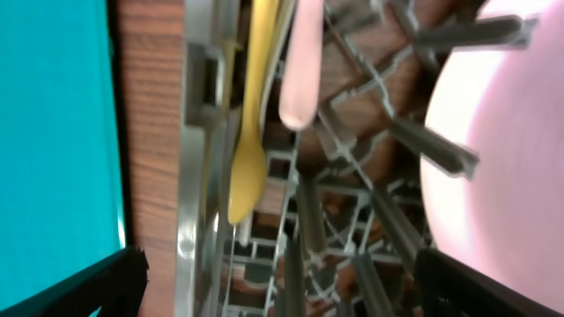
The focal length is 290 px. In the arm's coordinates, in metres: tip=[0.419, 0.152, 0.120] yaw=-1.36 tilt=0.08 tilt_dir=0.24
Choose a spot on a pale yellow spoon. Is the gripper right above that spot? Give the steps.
Pale yellow spoon: pixel (249, 159)
Spot straight below the gripper: (280, 161)
Error right in the picture ≈ -0.016 m
Error up in the picture ≈ 0.010 m
Picture right, in the arm's axes = (cos(yaw), sin(yaw)) = (cos(-1.36), sin(-1.36)) = (0.209, -0.978)
Picture up, in the arm's axes = (-sin(yaw), cos(yaw)) = (0.978, 0.209)
Move = error right × picture right + error up × picture up = -0.016 × (0.209, -0.978) + 0.010 × (0.978, 0.209) = (0.006, 0.018) m
Target = tip + move = (0.419, 0.152) + (0.006, 0.018) = (0.425, 0.170) m
Length of the move = √(0.006² + 0.018²) = 0.019 m
Lined up (within 0.02 m)? 0.019 < 0.02, so yes
